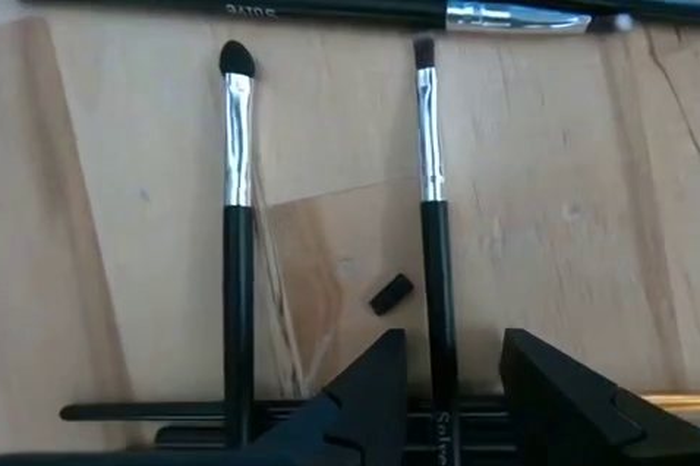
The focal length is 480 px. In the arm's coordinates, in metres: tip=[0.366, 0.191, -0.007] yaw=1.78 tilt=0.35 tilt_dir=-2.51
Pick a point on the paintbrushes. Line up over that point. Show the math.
Paintbrushes: pixel (432, 220)
Going straight down, the gripper lands at: (462, 343)
Offset right in the picture: about -0.006 m
Offset up in the picture: about 0.028 m
Picture right, in the arm's axes = (cos(yaw), sin(yaw)) = (cos(1.78), sin(1.78)) = (-0.208, 0.978)
Picture up, in the arm's axes = (-sin(yaw), cos(yaw)) = (-0.978, -0.208)
Move = offset right * picture right + offset up * picture up = -0.006 * (-0.208, 0.978) + 0.028 * (-0.978, -0.208) = (-0.026, -0.012) m
Goal = tip + move = (0.366, 0.191) + (-0.026, -0.012) = (0.340, 0.179) m
Length of the move = sqrt((-0.026)^2 + (-0.012)^2) = 0.029 m
Lined up before the move (within 0.02 m)? 0.029 >= 0.02, so no
